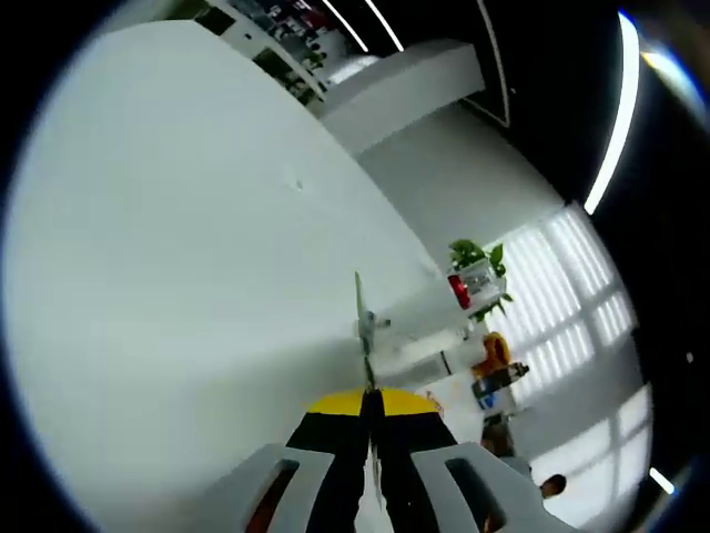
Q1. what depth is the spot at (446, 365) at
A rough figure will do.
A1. 22 centimeters

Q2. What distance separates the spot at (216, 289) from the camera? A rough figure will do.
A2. 13 centimeters

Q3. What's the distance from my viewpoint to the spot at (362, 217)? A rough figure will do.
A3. 54 centimeters

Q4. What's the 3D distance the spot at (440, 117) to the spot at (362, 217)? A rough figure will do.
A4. 370 centimeters

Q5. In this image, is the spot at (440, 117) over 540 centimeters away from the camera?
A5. nope

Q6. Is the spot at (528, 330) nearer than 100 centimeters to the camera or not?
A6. nope

